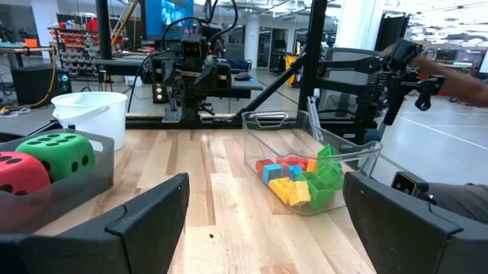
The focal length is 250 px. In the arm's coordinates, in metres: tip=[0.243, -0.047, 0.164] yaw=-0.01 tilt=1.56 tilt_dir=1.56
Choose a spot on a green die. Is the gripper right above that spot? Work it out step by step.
Green die: pixel (62, 149)
Spot straight below the gripper: below the picture
Error right in the picture ≈ -0.284 m
Error up in the picture ≈ 0.243 m
Picture right, in the arm's axes = (cos(yaw), sin(yaw)) = (cos(-0.01), sin(-0.01)) = (1.000, -0.010)
Picture up, in the arm's axes = (-sin(yaw), cos(yaw)) = (0.010, 1.000)
Move = error right * picture right + error up * picture up = -0.284 * (1.000, -0.010) + 0.243 * (0.010, 1.000) = (-0.282, 0.246) m
Goal = tip + move = (0.243, -0.047) + (-0.282, 0.246) = (-0.039, 0.199) m
Length of the move = sqrt((-0.282)^2 + 0.246^2) = 0.374 m
Lined up (within 0.02 m)? 0.374 >= 0.02, so no
